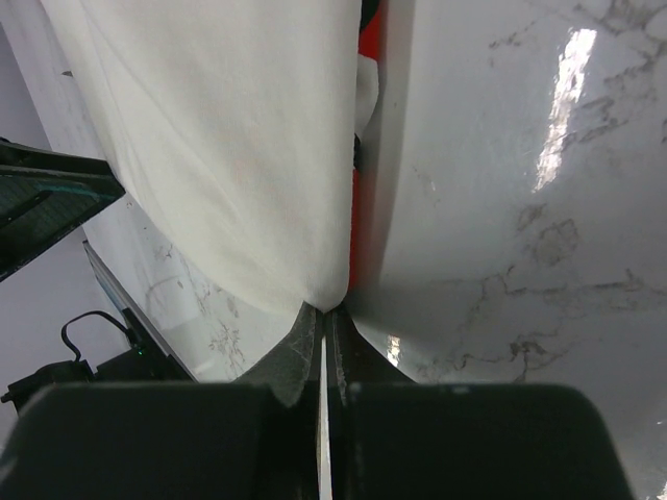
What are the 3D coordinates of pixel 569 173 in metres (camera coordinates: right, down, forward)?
(0.044, -0.014, 0.075)

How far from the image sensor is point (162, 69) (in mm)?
150

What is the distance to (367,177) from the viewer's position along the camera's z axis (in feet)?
0.378

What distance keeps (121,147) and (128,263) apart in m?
0.278

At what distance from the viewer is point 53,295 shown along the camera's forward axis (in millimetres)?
710

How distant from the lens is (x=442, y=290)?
0.110m

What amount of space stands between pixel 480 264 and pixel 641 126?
1.67 inches

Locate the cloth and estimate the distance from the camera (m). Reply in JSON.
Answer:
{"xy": [230, 136], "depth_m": 0.137}

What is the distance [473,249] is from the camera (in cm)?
9.7

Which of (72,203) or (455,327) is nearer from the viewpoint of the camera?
(455,327)

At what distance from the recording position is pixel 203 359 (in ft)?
1.148

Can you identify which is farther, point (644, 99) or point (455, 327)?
point (455, 327)

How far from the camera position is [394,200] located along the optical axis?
11.1cm

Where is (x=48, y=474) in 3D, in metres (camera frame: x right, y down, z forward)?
(-0.021, 0.017, 0.030)

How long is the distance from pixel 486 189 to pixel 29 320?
0.835 meters

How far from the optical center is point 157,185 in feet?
0.626

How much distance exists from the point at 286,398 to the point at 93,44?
0.701 ft

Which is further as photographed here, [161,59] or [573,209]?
[161,59]
